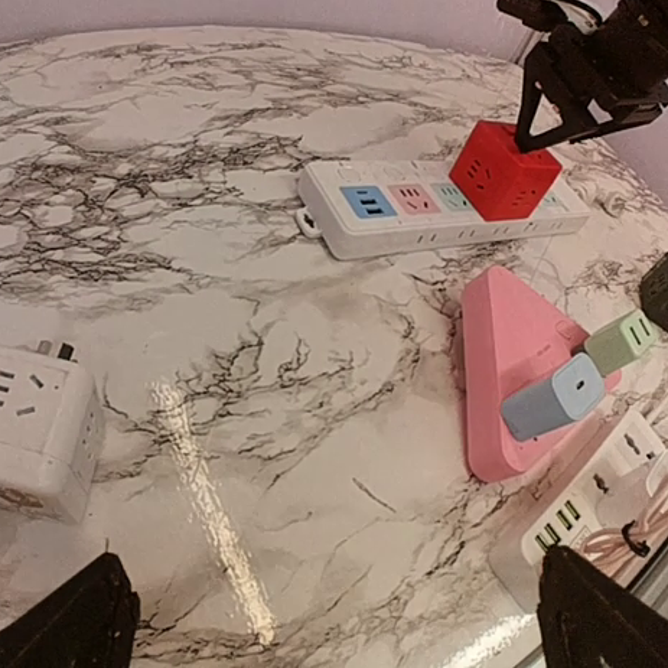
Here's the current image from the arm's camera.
<question>Is the claim 'the pink triangular socket block at (510, 351) is nearer the camera than the white cube adapter' false?</question>
<answer>yes</answer>
<question>Suppose both were swapped for identical balls at the same spots. Which ball would appear larger, the pink triangular socket block at (510, 351) or the white cube adapter?</question>
<answer>the white cube adapter</answer>
<question>If fog creeps into the image from the bottom edge, which of the pink triangular socket block at (510, 351) or the white USB strip is swallowed first?</question>
<answer>the white USB strip</answer>
<question>For someone standing behind the camera and looking the same way, is the white cube adapter to their left or right?</question>
<answer>left</answer>
<question>If I exchange the positions of the white USB strip and the white cube adapter, which way does the white USB strip travel in this photo, right or left?</question>
<answer>left</answer>
<question>Does a leftward nudge carry the white USB strip toward the centre or away from the centre of the image?</question>
<answer>toward the centre</answer>
